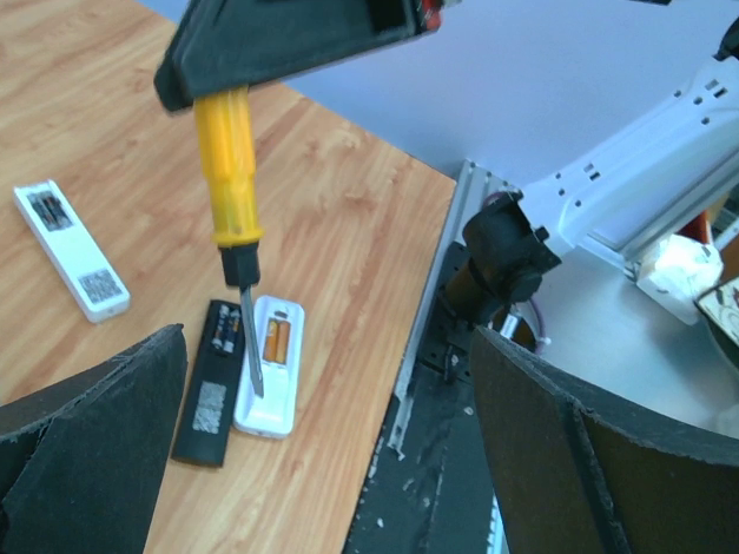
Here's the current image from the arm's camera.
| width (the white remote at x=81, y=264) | 38mm |
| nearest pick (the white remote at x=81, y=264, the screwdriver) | The screwdriver |
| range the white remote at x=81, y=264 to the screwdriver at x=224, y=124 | 323mm |
